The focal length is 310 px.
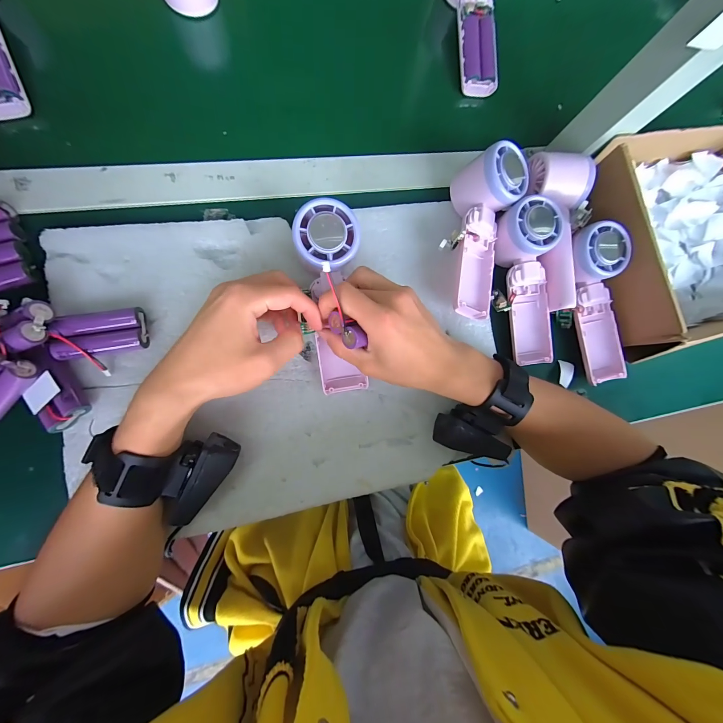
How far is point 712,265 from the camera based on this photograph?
359mm

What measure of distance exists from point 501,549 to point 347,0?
1.461 meters

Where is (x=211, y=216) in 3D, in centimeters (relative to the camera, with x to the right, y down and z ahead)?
(-14.7, -14.2, 29.9)

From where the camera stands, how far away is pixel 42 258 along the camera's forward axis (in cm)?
26.8

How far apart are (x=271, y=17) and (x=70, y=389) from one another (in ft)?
1.926

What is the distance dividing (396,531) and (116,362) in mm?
392

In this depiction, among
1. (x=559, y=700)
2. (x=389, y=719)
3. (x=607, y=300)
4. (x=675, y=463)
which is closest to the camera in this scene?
(x=559, y=700)

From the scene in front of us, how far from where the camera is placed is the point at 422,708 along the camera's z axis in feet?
0.691

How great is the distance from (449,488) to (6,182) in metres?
0.602

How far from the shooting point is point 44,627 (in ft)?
0.662

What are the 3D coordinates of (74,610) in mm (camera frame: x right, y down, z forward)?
(-194, 169, 207)

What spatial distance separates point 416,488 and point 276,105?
26.85 inches

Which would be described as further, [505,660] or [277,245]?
[277,245]

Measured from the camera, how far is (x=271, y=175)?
0.315 m

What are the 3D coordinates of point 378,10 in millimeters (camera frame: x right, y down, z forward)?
(25, -523, 457)

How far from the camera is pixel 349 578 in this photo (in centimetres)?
36.5

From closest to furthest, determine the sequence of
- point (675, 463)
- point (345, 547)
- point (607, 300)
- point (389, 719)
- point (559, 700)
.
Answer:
point (559, 700) → point (389, 719) → point (675, 463) → point (607, 300) → point (345, 547)

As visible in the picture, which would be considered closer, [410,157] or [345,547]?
[410,157]

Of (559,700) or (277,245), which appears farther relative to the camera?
(277,245)

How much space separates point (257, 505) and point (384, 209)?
0.315m

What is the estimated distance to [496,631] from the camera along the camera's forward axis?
227 millimetres

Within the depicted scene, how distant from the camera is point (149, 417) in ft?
0.672

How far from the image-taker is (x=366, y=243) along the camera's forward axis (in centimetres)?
31.4
